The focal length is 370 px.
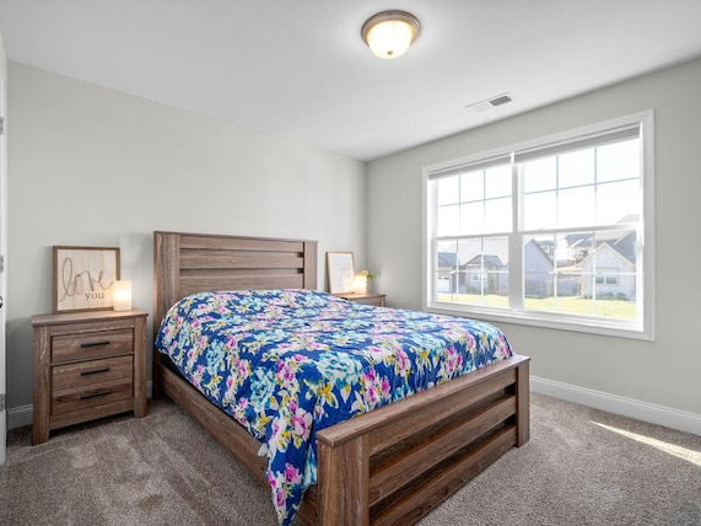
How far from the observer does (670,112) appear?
8.80 feet

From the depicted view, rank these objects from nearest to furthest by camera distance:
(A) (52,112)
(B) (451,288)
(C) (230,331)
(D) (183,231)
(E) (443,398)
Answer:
1. (E) (443,398)
2. (C) (230,331)
3. (A) (52,112)
4. (D) (183,231)
5. (B) (451,288)

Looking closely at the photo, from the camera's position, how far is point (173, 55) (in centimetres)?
246

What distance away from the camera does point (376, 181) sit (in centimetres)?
480

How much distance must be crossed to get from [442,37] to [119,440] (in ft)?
10.5

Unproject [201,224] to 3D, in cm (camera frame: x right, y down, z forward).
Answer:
(-138, -36, 341)

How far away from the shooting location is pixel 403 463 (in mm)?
1585

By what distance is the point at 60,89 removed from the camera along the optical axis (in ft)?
8.84

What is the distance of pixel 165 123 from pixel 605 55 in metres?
3.38

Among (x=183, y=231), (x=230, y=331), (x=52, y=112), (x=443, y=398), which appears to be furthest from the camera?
(x=183, y=231)

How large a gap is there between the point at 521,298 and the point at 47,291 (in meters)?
3.91

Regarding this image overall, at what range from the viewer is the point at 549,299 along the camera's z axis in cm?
337

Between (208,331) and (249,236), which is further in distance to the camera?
(249,236)

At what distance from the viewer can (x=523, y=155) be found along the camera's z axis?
3435 millimetres

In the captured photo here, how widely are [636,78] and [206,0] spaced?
119 inches

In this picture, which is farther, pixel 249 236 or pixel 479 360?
pixel 249 236

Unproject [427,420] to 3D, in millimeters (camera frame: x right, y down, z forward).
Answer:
(358, 733, 1736)

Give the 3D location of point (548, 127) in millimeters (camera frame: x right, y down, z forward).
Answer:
(1718, -1181, 3281)

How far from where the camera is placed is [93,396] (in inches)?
96.8

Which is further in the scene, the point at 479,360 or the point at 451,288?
the point at 451,288

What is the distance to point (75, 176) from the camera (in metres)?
2.76

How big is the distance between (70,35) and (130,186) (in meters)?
1.10

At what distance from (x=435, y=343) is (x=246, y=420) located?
1016 mm
